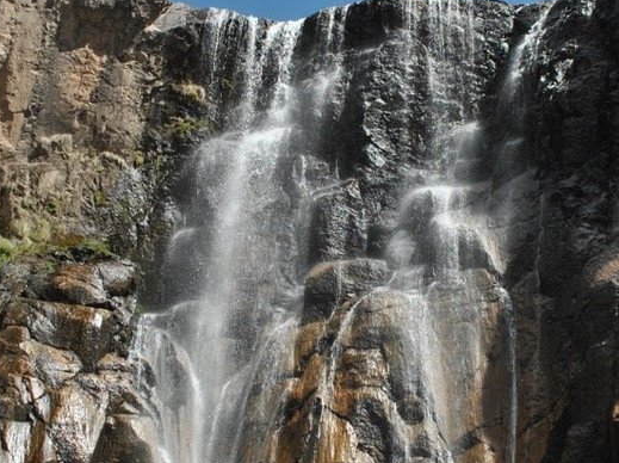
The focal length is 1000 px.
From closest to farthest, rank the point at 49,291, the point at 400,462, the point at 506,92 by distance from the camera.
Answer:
the point at 400,462, the point at 49,291, the point at 506,92

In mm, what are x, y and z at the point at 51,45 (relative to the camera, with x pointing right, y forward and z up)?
(-5823, 22927, 4212)

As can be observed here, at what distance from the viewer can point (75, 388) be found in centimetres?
1589

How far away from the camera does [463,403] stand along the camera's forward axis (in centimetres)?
1555

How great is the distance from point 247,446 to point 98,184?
794cm

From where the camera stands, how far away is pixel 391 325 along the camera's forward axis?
16291 millimetres

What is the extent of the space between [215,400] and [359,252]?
3.99 metres

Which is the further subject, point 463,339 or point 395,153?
point 395,153

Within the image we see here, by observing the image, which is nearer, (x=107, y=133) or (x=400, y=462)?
(x=400, y=462)

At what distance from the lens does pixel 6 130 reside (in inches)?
861

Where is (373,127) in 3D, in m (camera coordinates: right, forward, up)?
(1.38, 21.34, 2.24)

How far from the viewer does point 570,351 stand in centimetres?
1504

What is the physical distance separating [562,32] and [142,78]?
9.83 metres

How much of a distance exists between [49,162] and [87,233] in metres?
1.88

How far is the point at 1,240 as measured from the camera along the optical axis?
63.9ft

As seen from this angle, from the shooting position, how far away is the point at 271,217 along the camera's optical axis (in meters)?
20.9

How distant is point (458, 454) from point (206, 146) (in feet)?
34.4

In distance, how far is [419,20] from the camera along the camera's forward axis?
22.8m

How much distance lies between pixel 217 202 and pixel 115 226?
86.7 inches

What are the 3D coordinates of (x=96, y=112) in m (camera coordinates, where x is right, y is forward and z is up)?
(-4.79, 22.80, 2.68)

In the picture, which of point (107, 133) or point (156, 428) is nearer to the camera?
point (156, 428)

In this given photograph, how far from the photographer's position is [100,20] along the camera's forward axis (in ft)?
77.0

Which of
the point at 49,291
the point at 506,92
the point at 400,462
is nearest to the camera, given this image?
the point at 400,462
